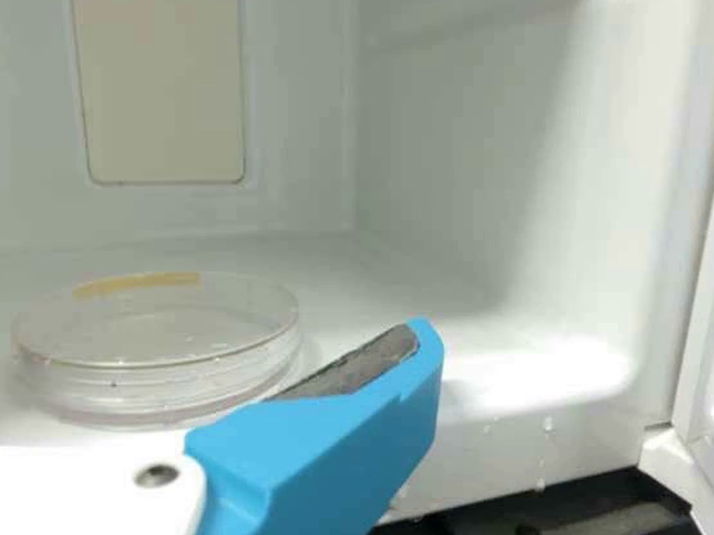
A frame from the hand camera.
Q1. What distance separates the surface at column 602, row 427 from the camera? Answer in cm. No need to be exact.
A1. 18 centimeters

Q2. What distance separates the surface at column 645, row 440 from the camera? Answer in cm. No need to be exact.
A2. 19 centimeters

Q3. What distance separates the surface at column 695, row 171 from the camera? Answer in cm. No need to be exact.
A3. 17 centimeters

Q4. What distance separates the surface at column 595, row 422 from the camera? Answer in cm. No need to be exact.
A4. 18 centimeters

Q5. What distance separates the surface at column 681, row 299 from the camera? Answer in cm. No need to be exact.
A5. 18 centimeters

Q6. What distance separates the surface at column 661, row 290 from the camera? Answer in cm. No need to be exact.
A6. 18 centimeters

